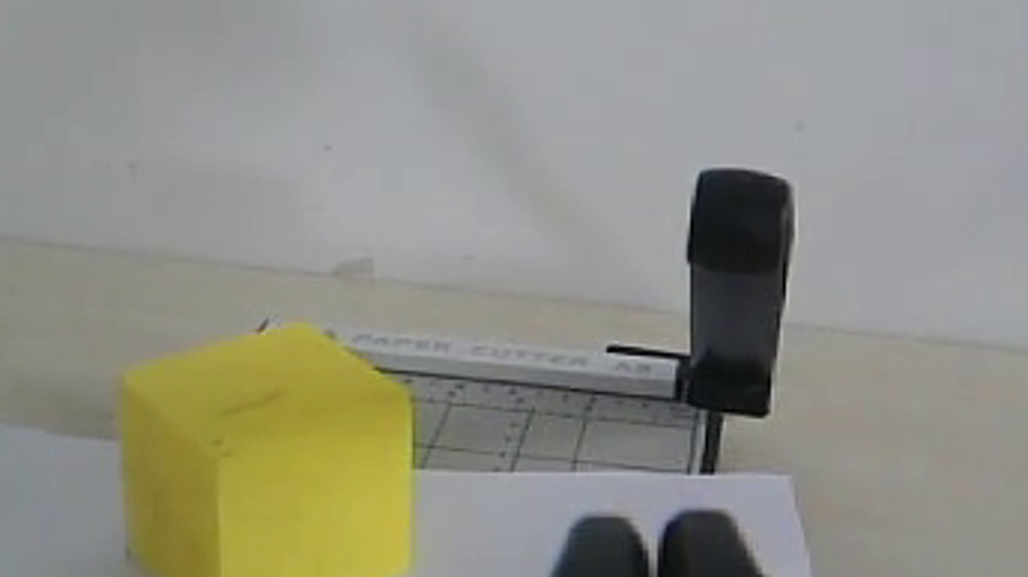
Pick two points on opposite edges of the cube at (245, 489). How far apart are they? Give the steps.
Physical span ≈ 8.7 cm
Endpoints: (128, 523), (409, 442)
Apparent span = √((409 - 128)² + (523 - 442)²) = 292 px
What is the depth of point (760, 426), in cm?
61.0
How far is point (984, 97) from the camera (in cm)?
64.3
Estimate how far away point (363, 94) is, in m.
0.680
